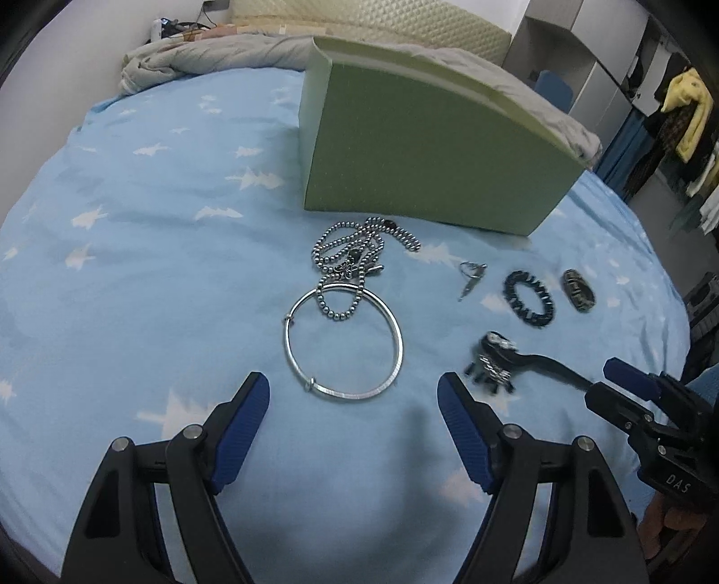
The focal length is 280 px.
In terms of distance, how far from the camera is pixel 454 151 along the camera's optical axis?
0.525ft

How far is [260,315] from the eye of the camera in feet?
0.464

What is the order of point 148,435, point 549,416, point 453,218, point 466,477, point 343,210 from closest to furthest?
point 148,435, point 466,477, point 549,416, point 343,210, point 453,218

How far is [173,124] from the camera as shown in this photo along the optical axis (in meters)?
0.246

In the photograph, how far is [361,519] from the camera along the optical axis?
96 millimetres

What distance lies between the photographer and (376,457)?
0.114 meters

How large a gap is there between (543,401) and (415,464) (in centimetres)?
10.0

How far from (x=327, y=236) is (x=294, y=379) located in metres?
0.098

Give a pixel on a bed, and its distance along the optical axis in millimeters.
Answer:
(157,234), 154 millimeters

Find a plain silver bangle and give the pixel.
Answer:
(344,346)

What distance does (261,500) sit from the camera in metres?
0.092

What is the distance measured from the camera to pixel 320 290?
0.157 m

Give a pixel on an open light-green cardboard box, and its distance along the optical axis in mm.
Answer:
(418,157), 163 mm

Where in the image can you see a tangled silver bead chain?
(351, 265)

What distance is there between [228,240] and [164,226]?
0.184ft

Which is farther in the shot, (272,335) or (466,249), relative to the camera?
(466,249)

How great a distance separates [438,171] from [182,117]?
341mm

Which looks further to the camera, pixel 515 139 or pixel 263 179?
pixel 263 179

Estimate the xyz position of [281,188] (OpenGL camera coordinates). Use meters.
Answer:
(-0.056, 0.089, -0.201)

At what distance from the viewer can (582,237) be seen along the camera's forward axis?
12.16 inches

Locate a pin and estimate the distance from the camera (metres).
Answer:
(470, 274), 0.192 metres

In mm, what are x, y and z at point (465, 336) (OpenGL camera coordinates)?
(69, -21, -161)
